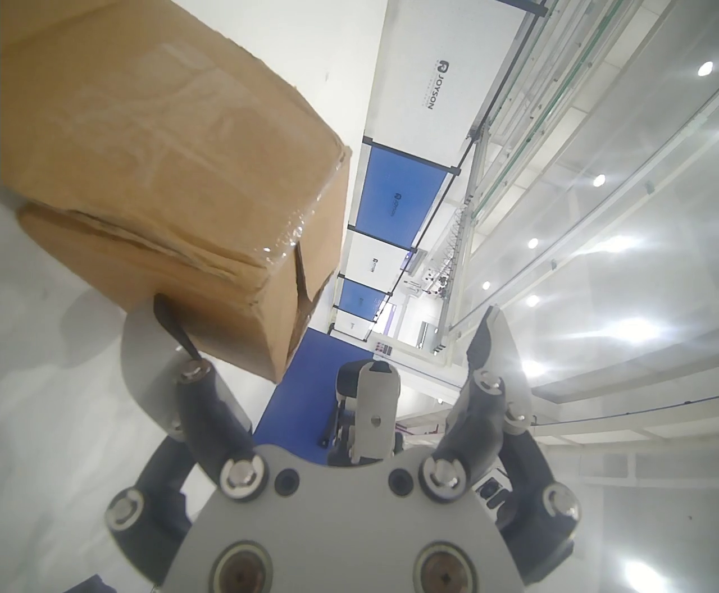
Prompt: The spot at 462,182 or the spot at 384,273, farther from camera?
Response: The spot at 462,182

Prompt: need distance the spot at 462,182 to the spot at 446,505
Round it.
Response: 6.9 m

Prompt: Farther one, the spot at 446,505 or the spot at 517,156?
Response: The spot at 517,156

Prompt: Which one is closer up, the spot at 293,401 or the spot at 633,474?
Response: The spot at 293,401

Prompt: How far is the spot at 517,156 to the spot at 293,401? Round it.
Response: 6.3 m

